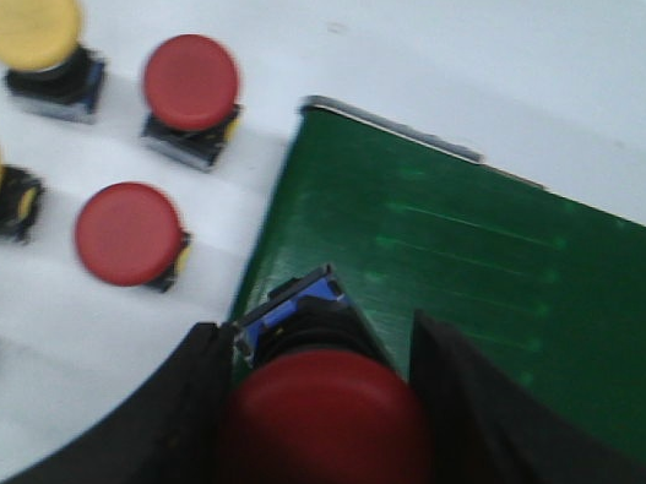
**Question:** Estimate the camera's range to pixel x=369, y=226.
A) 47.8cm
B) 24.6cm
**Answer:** B)

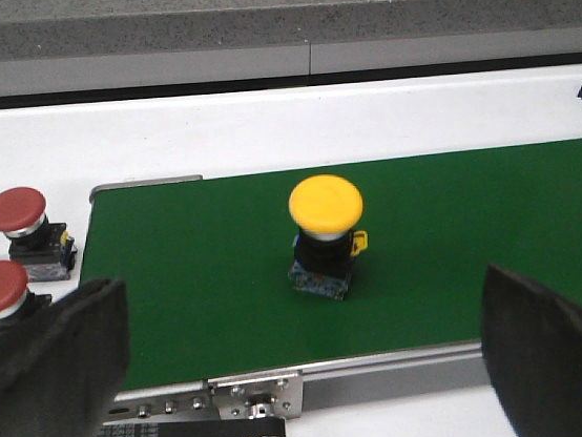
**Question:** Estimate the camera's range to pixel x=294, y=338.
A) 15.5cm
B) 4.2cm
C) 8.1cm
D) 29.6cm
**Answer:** D)

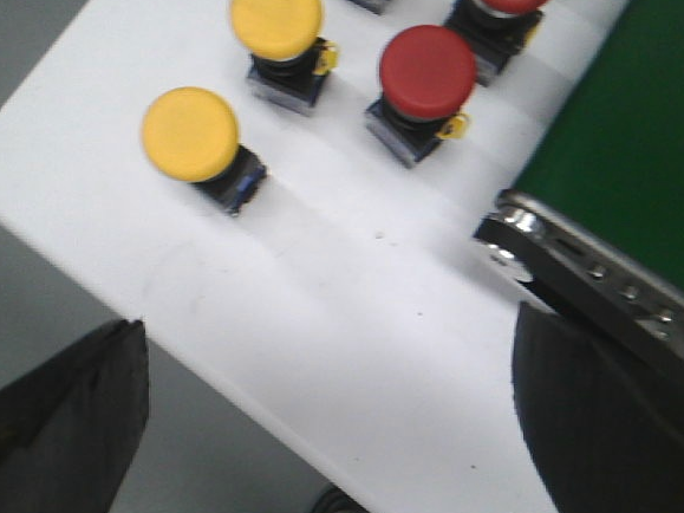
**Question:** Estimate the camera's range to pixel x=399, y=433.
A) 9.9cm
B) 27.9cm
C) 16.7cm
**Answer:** B)

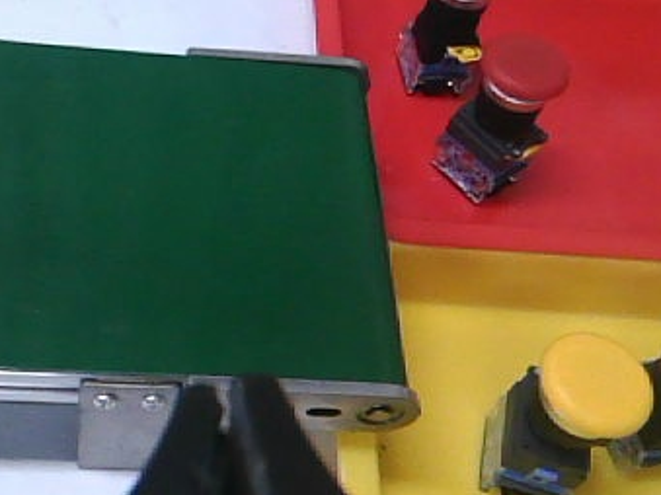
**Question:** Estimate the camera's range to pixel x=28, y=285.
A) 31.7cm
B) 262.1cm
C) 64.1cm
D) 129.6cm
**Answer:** A)

